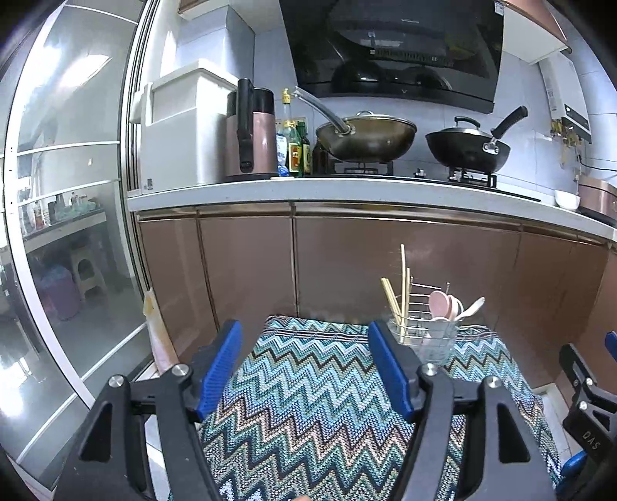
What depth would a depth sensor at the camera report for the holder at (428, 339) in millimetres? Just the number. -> 355
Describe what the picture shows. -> Black and blue grippers reach toward a zigzag-patterned cloth holding a wire utensil basket, with two pans on a stove, a kettle and bottles on the counter behind.
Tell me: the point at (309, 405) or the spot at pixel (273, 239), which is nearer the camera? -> point at (309, 405)
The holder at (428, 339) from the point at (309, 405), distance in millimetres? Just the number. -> 232
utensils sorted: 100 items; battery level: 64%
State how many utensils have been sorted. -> 100 items
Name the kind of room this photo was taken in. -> It was taken in a kitchen.
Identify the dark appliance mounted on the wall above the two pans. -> It is a black range hood.
